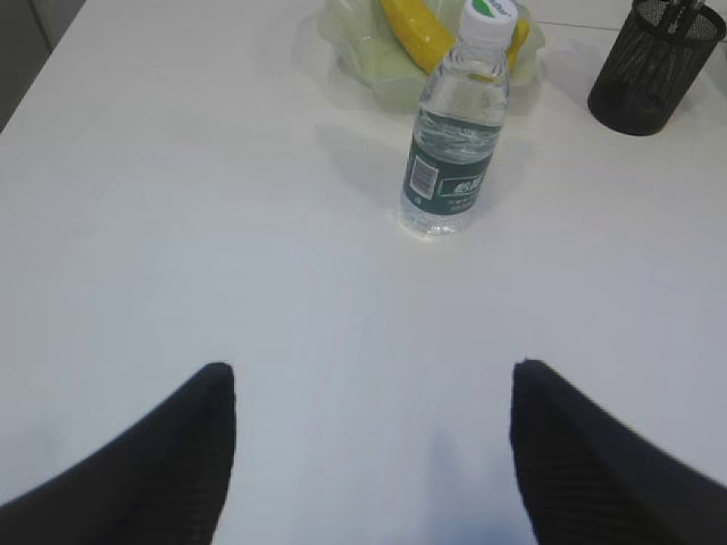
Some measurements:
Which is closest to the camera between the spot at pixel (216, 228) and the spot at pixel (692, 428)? spot at pixel (692, 428)
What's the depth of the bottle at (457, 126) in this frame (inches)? 14.4
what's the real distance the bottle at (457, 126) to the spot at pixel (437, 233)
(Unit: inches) 4.2
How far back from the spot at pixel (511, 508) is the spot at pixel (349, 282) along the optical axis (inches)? 3.4
